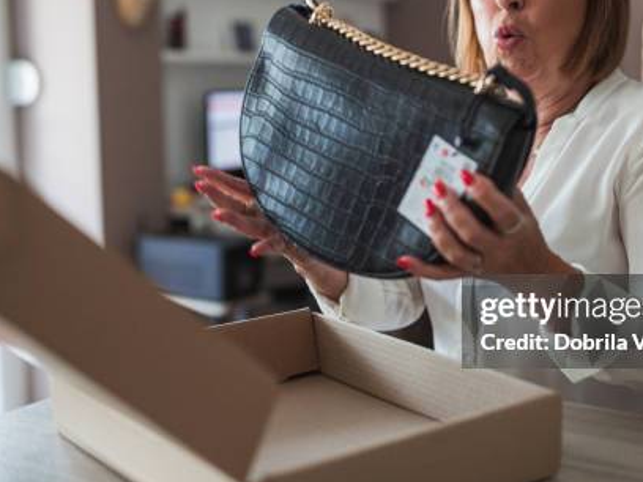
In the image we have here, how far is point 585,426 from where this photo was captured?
35.4 inches

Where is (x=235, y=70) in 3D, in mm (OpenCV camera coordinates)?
(-375, -749, 3954)

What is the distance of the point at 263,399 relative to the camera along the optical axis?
2.00ft

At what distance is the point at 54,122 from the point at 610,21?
2201mm

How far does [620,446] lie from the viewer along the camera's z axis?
85 centimetres

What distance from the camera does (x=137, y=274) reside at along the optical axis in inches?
24.2

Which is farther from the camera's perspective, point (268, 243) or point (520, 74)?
point (520, 74)

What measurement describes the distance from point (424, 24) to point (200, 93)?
1.55 m

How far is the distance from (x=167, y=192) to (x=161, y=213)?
0.18 meters

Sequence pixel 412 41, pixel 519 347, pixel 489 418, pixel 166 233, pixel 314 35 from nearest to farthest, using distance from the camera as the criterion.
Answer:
1. pixel 489 418
2. pixel 314 35
3. pixel 519 347
4. pixel 166 233
5. pixel 412 41

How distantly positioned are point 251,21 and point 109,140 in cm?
119

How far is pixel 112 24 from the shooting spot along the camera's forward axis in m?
2.99

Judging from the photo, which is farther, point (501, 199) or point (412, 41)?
point (412, 41)

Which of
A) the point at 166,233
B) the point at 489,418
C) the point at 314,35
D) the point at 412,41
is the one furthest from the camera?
the point at 412,41

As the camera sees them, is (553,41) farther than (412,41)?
No

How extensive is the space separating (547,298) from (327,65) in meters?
0.34

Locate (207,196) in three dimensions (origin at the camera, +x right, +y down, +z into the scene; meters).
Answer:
(-0.13, -0.05, 1.06)

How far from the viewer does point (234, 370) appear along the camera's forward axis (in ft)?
1.99

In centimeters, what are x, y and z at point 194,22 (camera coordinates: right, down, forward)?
(-52, -89, 369)

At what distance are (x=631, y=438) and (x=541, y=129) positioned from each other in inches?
25.2

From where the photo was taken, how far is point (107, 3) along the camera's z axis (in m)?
2.97

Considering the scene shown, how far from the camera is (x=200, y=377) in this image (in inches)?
23.4

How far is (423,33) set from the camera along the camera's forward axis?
15.7 feet
